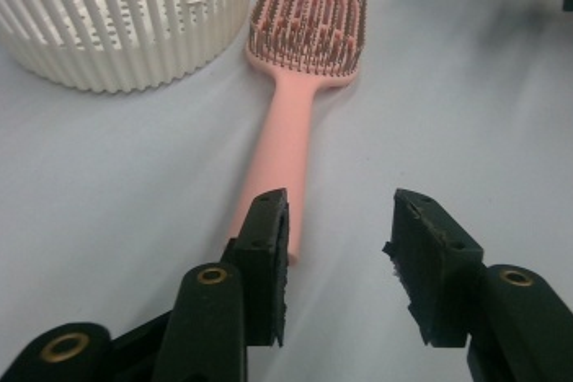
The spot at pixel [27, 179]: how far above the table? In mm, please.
0 millimetres
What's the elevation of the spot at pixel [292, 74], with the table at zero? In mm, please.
22 millimetres
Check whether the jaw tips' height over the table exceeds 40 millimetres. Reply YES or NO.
YES
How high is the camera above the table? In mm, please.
158 millimetres
